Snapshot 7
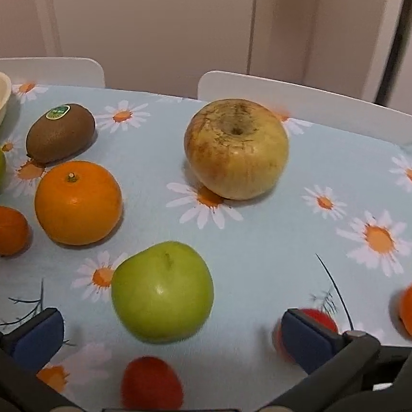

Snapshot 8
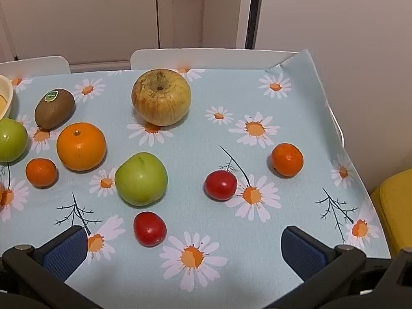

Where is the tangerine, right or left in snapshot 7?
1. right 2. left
2
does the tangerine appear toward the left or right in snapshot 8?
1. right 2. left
1
